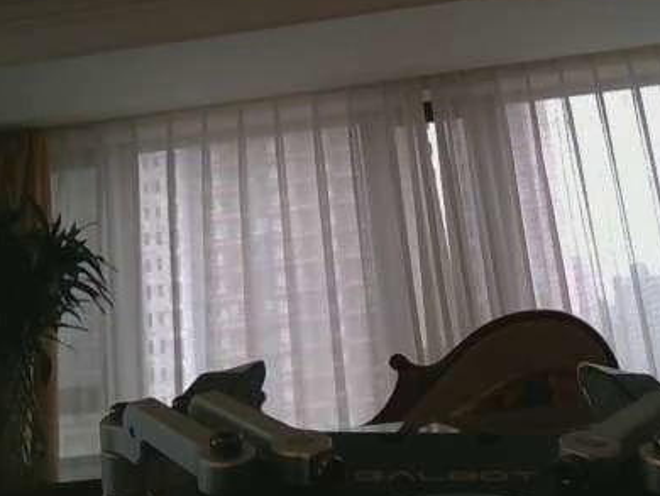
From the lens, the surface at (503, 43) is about 2.83 m away.
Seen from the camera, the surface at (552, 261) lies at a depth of 3.02 m.
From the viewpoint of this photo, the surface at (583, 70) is 3.15 m away.
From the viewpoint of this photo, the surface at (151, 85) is 3.00 m away.
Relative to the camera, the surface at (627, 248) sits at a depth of 2.97 m.
